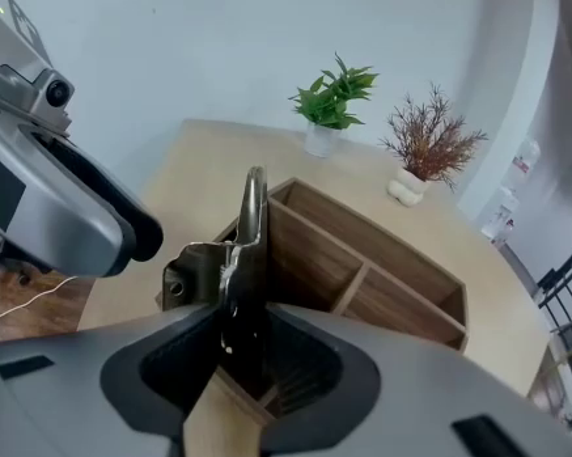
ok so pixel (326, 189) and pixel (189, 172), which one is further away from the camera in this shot Pixel (326, 189)
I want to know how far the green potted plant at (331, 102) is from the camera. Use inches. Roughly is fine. 19 inches
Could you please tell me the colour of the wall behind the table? The wall behind the table is white.
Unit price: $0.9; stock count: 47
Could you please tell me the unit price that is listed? It is $0.9.
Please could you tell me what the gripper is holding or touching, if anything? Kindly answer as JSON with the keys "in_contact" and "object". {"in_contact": true, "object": "shiny dark metallic-looking item"}
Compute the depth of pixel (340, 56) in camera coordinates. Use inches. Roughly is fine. 24 inches
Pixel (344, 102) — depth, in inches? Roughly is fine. 19 inches
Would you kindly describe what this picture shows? A robot's gripper is over a light wooden table with a divided wooden box and two potted plants, and another robot arm part is visible on the left.
